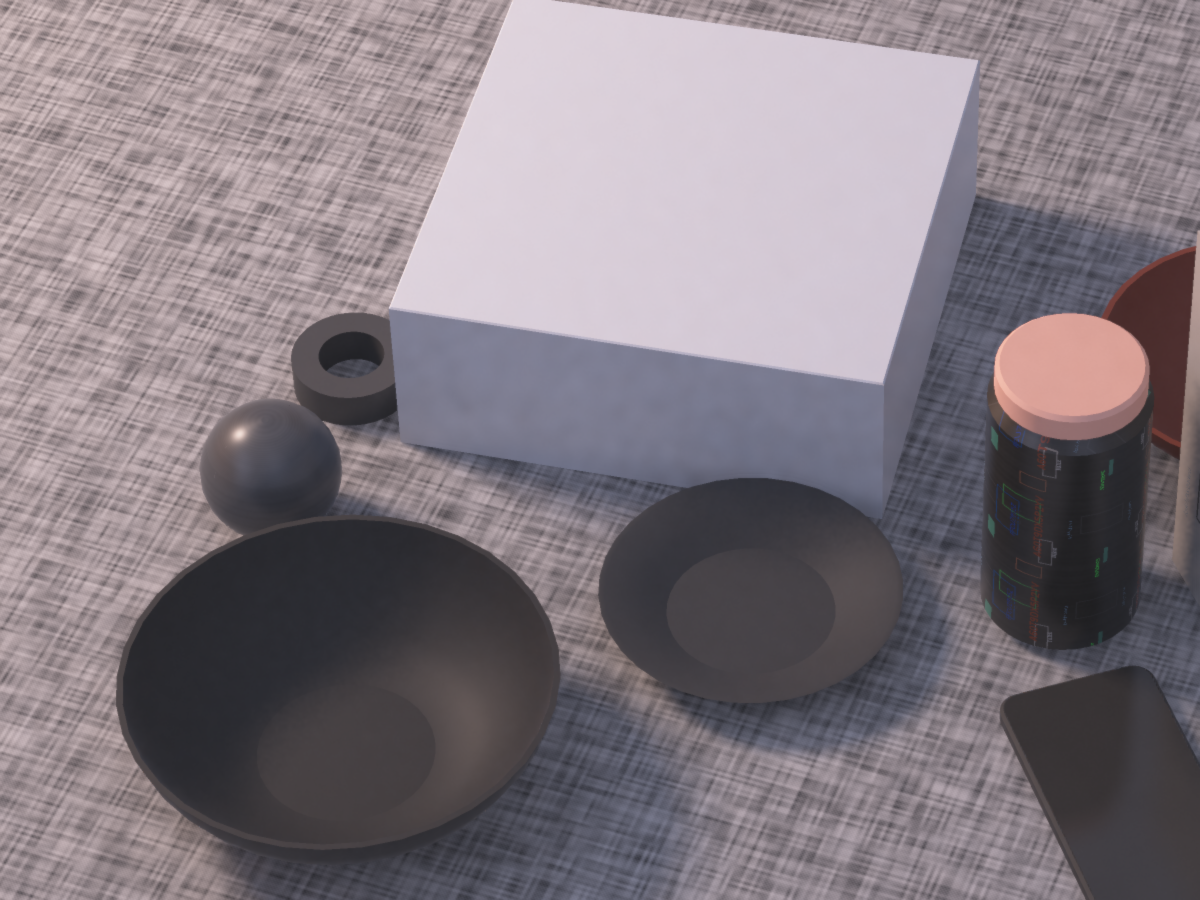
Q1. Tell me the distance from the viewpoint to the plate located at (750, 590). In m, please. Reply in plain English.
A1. Close to 2.23m.

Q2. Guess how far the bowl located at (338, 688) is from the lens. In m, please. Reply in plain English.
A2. 2.20m or so.

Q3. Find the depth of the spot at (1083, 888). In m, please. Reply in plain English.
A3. Approximately 2.10m.

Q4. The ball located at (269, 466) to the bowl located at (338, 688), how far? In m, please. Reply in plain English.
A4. Roughly 0.11m in a straight line.

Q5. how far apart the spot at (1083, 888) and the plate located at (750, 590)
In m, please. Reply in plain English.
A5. Estimated: 0.23m.

